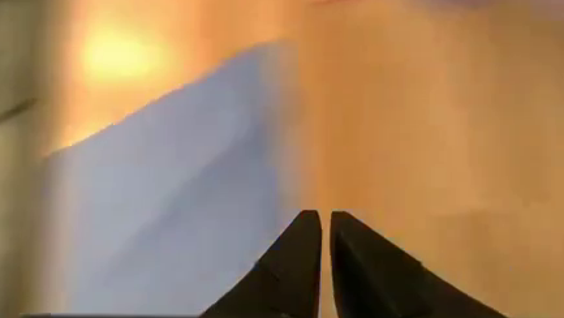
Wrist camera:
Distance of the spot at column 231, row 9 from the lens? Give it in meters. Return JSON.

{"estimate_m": 0.362}

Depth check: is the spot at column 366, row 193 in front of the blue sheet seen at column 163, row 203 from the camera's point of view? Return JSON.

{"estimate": true}

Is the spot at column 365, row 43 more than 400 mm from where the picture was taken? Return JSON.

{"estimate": false}

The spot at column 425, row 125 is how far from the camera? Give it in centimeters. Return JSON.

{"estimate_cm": 24.9}

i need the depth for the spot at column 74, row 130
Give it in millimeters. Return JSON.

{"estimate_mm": 457}

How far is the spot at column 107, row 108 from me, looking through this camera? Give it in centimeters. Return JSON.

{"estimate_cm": 43.2}

